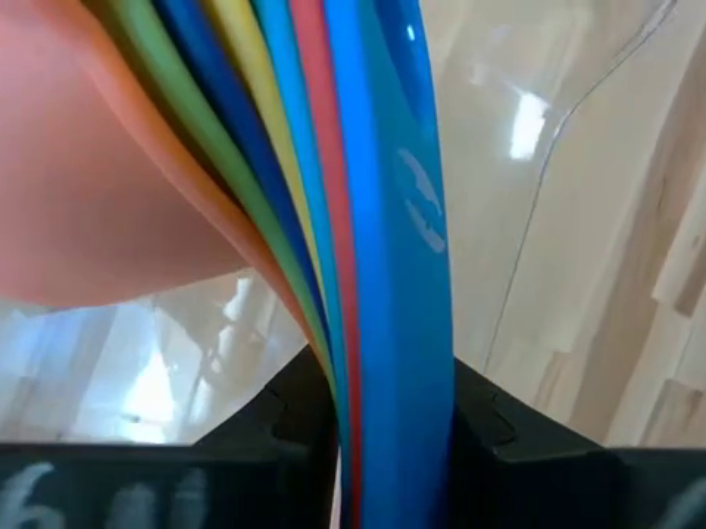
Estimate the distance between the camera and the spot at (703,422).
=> Around 12.8 inches
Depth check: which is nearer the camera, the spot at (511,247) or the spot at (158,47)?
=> The spot at (158,47)
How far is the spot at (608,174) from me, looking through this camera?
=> Around 9.8 inches
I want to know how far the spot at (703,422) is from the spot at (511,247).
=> Around 8.5 inches
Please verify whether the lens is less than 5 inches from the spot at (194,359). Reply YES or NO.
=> NO
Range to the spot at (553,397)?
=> Around 10.4 inches
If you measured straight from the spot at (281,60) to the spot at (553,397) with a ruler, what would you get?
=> Around 10.0 inches
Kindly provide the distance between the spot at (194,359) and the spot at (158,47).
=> Around 5.2 inches
